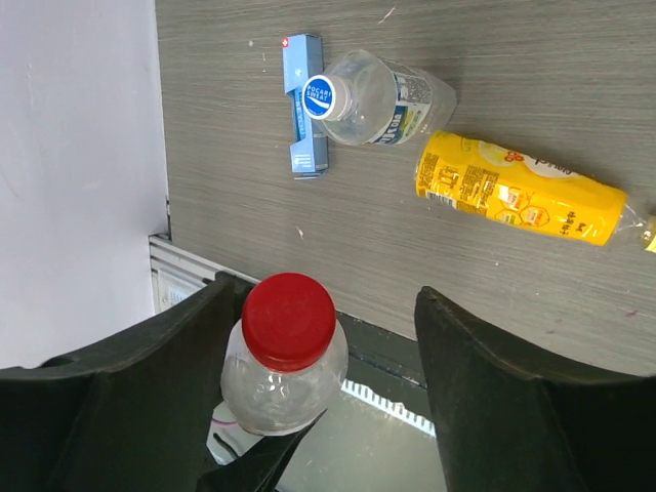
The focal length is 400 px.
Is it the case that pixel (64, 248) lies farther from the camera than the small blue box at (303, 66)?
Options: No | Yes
Yes
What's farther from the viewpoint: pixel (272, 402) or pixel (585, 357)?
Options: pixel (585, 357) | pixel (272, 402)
pixel (585, 357)
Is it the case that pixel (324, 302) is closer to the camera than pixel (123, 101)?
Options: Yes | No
Yes
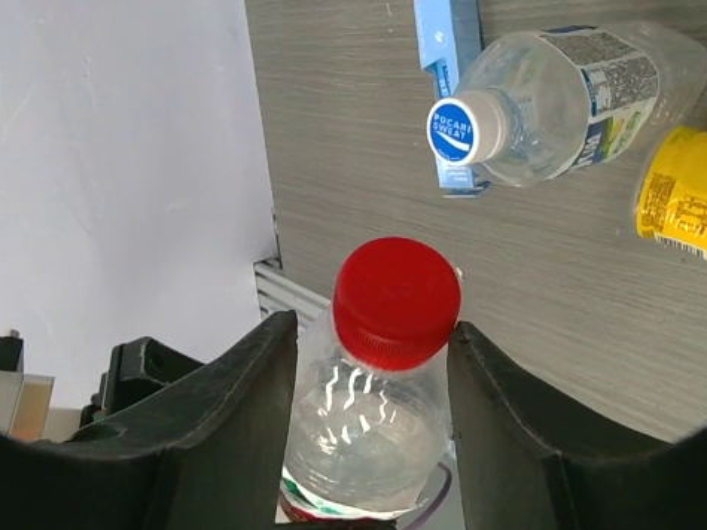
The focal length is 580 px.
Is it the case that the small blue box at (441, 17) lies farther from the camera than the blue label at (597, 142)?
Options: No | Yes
Yes
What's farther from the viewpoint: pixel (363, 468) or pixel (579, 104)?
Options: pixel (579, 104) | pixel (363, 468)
pixel (579, 104)
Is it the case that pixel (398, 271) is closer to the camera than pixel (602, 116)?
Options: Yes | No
Yes
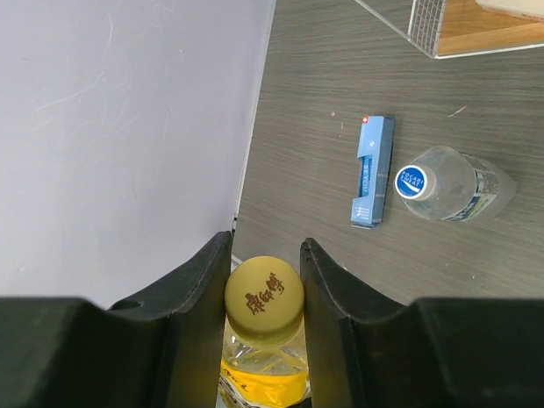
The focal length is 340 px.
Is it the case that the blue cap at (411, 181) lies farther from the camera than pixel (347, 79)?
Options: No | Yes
No
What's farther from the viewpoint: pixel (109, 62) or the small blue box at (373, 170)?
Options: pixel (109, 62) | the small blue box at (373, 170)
pixel (109, 62)
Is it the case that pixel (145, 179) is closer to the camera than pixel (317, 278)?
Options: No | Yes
No
